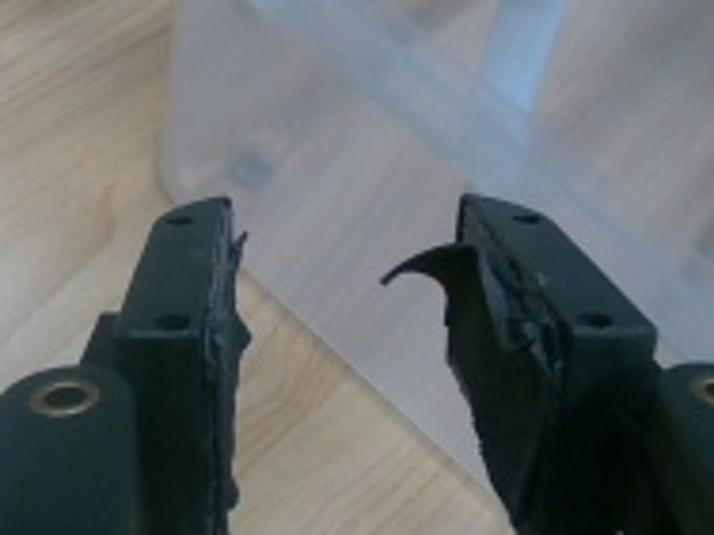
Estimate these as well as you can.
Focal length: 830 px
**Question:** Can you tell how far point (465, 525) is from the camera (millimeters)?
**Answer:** Around 213 millimeters

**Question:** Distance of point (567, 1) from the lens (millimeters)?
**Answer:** Around 334 millimeters

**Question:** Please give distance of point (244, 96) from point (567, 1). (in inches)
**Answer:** Around 7.7 inches

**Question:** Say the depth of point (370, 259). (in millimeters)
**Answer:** Around 192 millimeters

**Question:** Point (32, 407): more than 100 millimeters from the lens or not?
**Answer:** Nope

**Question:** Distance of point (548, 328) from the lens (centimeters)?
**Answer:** Around 8.5 centimeters

